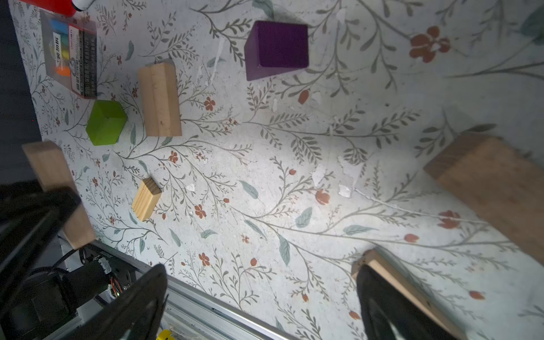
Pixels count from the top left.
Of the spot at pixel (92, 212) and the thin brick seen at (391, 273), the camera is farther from the spot at pixel (92, 212).
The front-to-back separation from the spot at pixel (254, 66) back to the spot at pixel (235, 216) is 7.0cm.
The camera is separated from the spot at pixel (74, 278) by 35.3cm.
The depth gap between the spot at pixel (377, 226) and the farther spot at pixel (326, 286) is 2.9cm.
